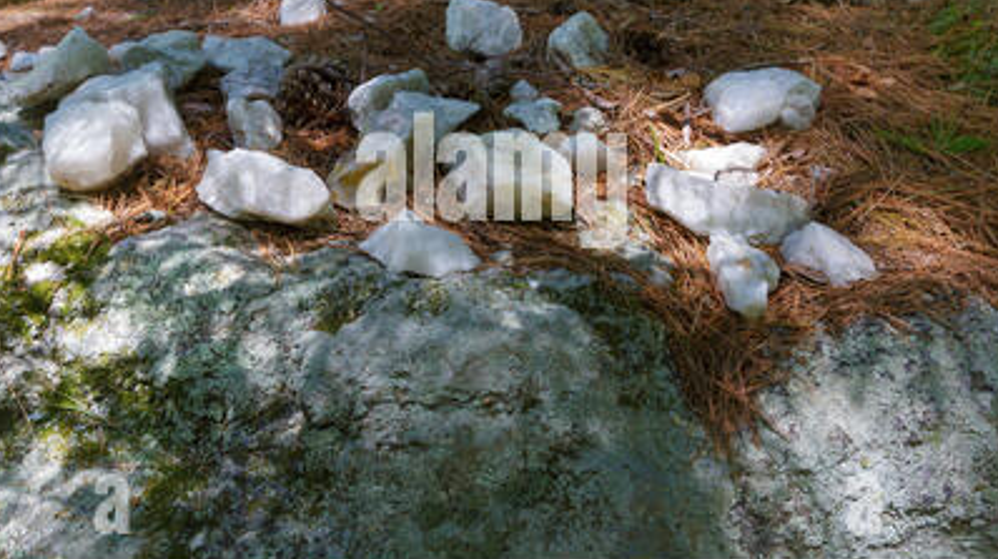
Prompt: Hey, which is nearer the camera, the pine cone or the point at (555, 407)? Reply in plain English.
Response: Of the point at (555, 407) and the pine cone, the one nearer the lens is the point at (555, 407).

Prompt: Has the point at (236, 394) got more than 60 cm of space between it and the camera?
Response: No

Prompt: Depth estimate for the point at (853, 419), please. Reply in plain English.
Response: The point at (853, 419) is at a depth of 51 cm.

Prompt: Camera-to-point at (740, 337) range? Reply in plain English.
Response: The camera is separated from the point at (740, 337) by 54 cm.

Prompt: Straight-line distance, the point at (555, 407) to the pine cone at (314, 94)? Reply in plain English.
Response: Measured in 3D, the distance from the point at (555, 407) to the pine cone at (314, 94) is 38 cm.

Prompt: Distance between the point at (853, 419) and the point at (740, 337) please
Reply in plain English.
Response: The distance of the point at (853, 419) from the point at (740, 337) is about 9 cm.

